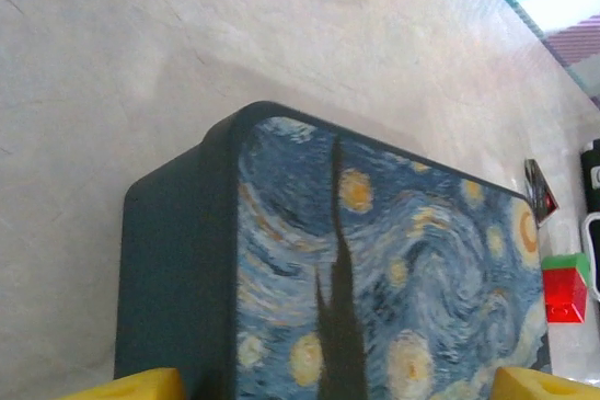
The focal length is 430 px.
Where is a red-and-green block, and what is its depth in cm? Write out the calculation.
Location: (566, 272)
Endpoints: (566, 255), (566, 322)
Span in the image = 322 - 255 = 67 px
Physical span ≈ 6.1 cm
Distance from the camera = focal length * physical span / span in the image = 430 * 6.1 / 67 = 39.1 cm
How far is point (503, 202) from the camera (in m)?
0.19
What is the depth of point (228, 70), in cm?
18.7
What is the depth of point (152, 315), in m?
0.12
